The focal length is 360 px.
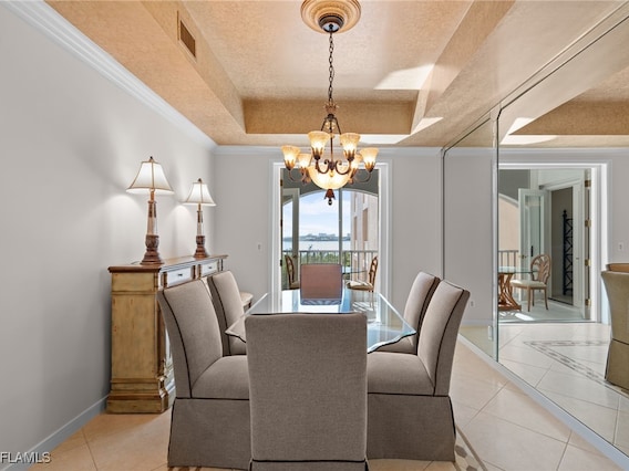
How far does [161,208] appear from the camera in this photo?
3.54m

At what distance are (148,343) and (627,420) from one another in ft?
9.94

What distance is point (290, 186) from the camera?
571 centimetres

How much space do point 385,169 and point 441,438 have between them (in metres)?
3.80

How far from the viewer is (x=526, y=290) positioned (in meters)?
3.05

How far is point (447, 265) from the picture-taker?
4.86 metres

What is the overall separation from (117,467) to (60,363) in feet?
2.39

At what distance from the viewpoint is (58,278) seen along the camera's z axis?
7.34ft

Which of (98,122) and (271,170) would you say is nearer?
(98,122)

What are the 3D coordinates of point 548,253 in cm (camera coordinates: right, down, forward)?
(188, 15, 278)

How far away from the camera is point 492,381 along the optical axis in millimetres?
3112

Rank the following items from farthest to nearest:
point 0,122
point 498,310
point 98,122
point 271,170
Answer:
point 271,170 > point 498,310 > point 98,122 > point 0,122

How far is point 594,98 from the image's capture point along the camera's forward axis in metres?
2.22

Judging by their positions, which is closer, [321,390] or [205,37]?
[321,390]

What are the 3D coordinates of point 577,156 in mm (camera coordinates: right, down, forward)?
(1800, -542, 2360)

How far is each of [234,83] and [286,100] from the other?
0.71 meters

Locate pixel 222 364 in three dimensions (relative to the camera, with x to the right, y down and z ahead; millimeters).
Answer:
(-566, 794, 2217)

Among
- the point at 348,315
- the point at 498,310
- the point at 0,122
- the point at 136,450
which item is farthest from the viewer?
the point at 498,310

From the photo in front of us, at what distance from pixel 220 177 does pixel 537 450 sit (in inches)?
180

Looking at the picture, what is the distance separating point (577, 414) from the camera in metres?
2.30

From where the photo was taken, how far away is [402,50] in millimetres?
2971

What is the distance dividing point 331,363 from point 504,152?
2.91 metres
